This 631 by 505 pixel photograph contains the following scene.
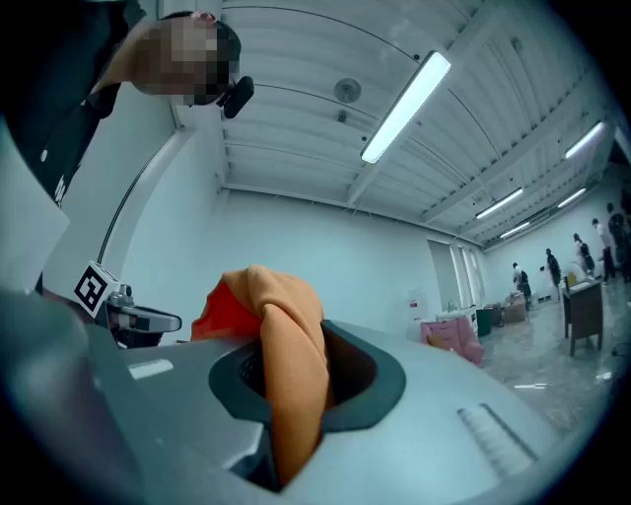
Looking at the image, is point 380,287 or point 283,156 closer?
point 283,156

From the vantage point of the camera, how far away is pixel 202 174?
1.284 meters

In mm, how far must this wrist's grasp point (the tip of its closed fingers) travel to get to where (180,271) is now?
1715

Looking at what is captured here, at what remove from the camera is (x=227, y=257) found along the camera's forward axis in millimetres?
1642

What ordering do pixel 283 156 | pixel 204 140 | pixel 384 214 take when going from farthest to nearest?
pixel 384 214 > pixel 283 156 > pixel 204 140

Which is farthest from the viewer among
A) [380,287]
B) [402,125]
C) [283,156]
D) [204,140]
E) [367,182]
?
[380,287]

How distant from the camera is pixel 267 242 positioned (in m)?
1.864

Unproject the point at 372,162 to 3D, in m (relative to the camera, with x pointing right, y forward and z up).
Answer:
(0.584, 1.345, 0.896)

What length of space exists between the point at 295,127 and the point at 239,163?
0.886 metres

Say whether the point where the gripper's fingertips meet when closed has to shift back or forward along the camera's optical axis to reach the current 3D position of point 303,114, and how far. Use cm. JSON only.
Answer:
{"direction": "forward", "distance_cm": 107.7}

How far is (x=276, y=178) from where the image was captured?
6.507 ft

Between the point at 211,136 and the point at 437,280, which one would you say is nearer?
the point at 211,136

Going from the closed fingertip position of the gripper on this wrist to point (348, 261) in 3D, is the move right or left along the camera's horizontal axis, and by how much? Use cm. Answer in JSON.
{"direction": "right", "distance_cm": 48.6}

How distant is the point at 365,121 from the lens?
1.222 meters

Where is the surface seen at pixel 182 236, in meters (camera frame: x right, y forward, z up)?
(-1.264, 1.152, 0.130)

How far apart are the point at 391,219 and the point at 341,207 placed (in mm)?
1121

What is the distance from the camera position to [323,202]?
2.221m

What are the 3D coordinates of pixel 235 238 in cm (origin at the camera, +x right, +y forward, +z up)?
(-100.9, 175.3, 14.7)

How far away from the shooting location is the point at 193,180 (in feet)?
3.758

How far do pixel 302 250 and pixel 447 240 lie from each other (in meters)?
3.988

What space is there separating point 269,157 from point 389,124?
54.72 inches

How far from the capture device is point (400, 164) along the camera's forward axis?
1.704 m

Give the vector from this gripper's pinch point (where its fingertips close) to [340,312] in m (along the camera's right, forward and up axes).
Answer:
(0.331, 1.690, -0.738)

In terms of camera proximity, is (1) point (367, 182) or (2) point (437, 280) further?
(2) point (437, 280)

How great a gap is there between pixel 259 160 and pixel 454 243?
5.080 meters

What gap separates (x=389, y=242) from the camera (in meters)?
2.494

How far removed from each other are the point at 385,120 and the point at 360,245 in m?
1.671
